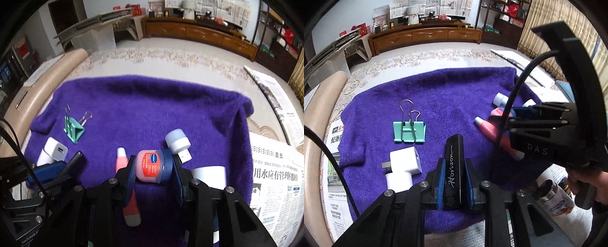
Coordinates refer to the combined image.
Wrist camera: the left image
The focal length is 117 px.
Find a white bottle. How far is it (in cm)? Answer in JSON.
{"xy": [209, 174], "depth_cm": 8.8}
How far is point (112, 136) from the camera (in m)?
0.149
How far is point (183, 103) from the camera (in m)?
0.163
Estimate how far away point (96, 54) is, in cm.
33.6
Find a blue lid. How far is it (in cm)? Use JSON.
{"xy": [167, 166], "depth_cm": 10.5}
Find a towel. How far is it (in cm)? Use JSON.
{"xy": [152, 106], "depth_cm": 16.9}
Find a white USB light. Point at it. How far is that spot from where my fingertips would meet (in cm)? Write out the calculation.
Where the fingertips would meet: at (155, 162), depth ≈ 12.9 cm
White USB light: at (177, 143), depth ≈ 11.6 cm
Ahead = object depth - fingertip depth = 11.6 - 12.9 = -1.3 cm
Right of the fingertips ≈ 2.3 cm
Down from the fingertips ≈ -2.2 cm
Total distance = √(ahead² + right² + down²) = √((-1.3)² + 2.3² + (-2.2)²) = 3.4 cm
